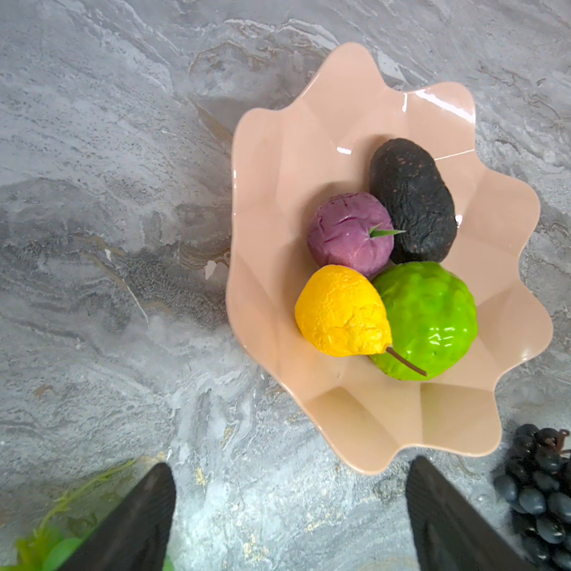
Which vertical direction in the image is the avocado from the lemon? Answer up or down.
up

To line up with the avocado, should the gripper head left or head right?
right

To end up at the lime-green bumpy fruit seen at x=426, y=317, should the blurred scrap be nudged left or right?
right

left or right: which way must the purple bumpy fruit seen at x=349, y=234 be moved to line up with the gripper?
left

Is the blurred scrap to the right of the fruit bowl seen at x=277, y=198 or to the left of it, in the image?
left

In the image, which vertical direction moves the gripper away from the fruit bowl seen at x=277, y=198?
down

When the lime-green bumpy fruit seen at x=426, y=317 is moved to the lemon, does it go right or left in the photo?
left

